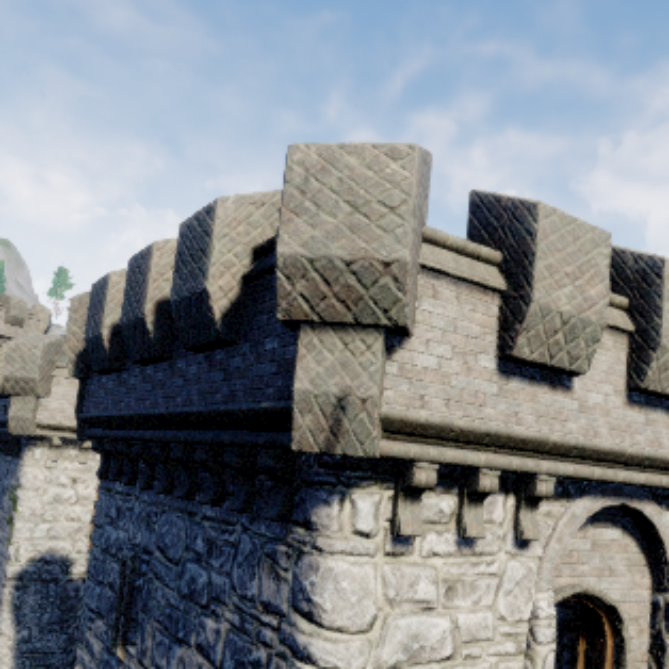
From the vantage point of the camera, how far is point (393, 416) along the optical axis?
702 cm

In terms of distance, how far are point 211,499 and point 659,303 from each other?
22.0 ft

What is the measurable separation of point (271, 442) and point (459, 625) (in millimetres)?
3187

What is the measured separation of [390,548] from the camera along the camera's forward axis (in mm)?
7474

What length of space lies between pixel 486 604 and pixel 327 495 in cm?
265

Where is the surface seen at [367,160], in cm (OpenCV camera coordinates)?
(35, -170, 700)

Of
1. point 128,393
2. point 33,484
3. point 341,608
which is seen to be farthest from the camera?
point 33,484

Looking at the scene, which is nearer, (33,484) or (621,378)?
(621,378)

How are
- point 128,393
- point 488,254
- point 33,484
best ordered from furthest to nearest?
1. point 33,484
2. point 128,393
3. point 488,254

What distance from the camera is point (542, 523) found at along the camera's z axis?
348 inches

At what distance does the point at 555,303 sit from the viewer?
787 cm

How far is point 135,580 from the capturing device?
39.4ft

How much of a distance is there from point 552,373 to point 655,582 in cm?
460

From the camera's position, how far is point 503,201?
27.7 ft

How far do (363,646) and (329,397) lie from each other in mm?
2789

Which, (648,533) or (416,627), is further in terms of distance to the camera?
(648,533)

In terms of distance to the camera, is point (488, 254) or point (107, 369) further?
point (107, 369)

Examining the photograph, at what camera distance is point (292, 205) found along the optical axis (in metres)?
7.07

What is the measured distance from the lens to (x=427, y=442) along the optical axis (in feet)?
24.5

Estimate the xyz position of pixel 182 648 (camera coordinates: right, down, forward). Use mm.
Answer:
(-2246, 4678, 9786)

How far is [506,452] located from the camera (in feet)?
26.6

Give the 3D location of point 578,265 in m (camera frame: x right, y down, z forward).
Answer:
(2.93, -0.80, 8.17)

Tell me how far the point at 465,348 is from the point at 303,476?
2.37 m
